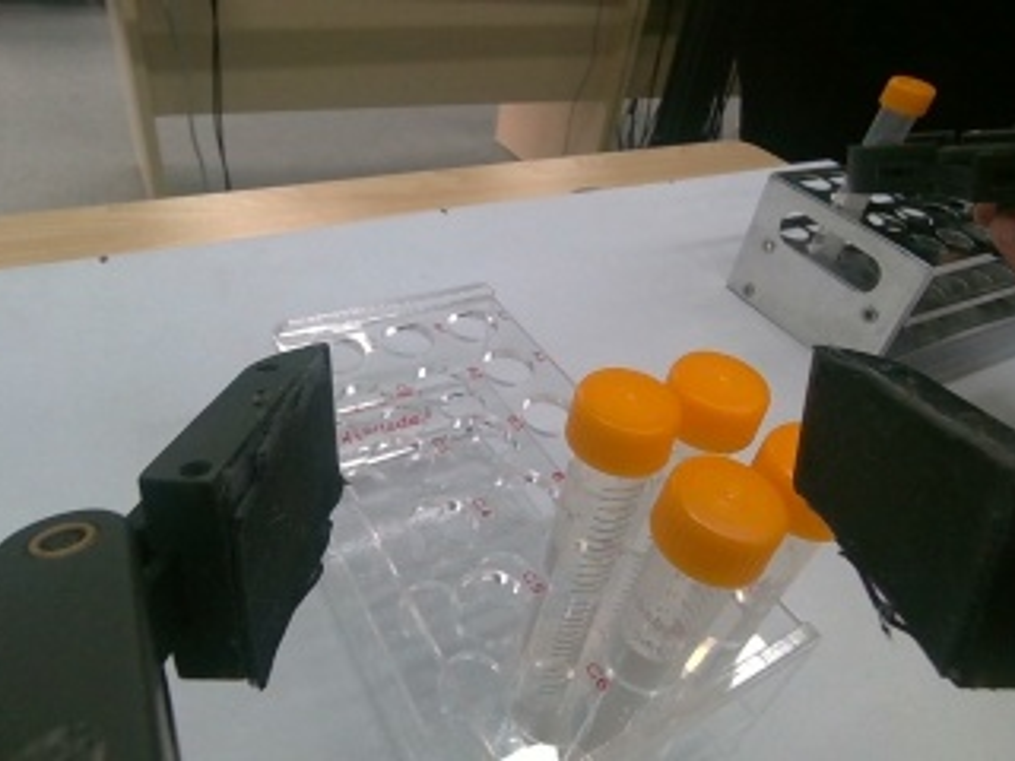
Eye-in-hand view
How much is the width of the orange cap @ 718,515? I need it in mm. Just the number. 19
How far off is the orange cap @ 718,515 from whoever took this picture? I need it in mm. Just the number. 111
